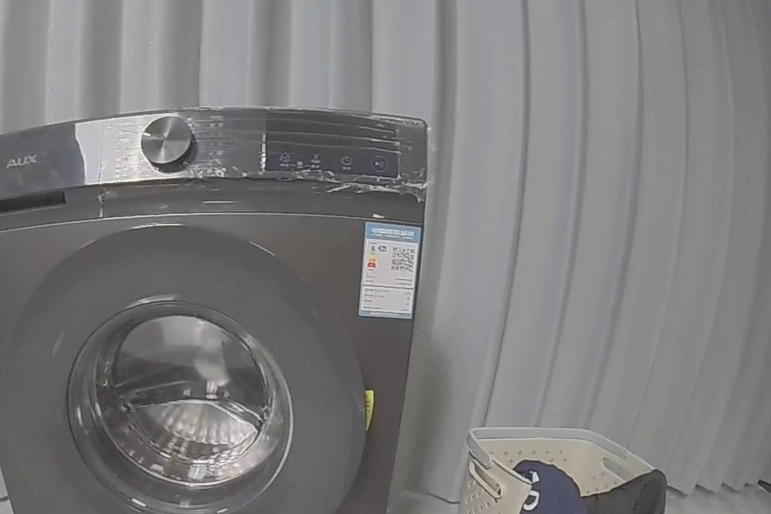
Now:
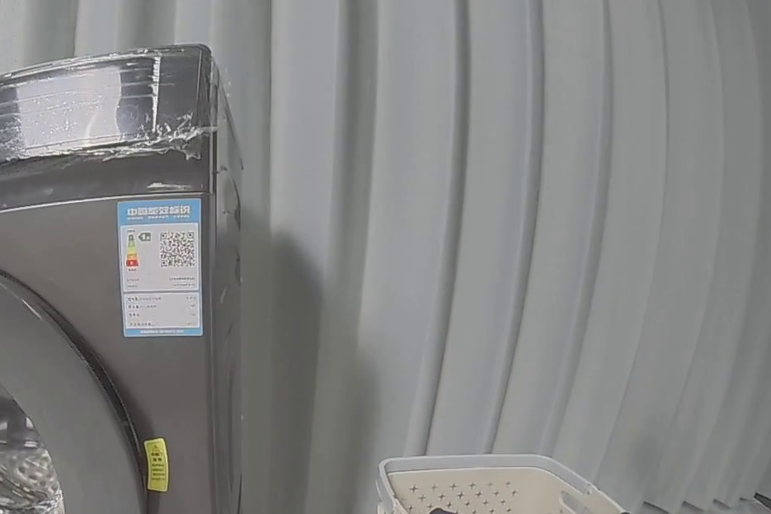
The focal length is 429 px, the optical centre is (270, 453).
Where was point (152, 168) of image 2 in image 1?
[390, 201]
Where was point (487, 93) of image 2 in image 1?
[544, 131]
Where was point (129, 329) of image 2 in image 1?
[363, 311]
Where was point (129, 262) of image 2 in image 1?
[370, 264]
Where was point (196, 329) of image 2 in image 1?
[408, 314]
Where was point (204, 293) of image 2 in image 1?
[416, 290]
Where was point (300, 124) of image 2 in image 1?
hidden
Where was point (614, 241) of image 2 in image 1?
[640, 255]
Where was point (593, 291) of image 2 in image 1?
[622, 297]
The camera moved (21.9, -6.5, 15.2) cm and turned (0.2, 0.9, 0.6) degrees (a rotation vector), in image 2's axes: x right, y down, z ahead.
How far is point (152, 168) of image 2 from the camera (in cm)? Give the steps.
In image 1: (390, 201)
Lens distortion: too large to triangulate
Estimated depth ≈ 28.5 cm
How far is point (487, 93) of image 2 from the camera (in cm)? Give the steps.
In image 1: (544, 131)
Lens distortion: too large to triangulate
Estimated depth ≈ 67.8 cm
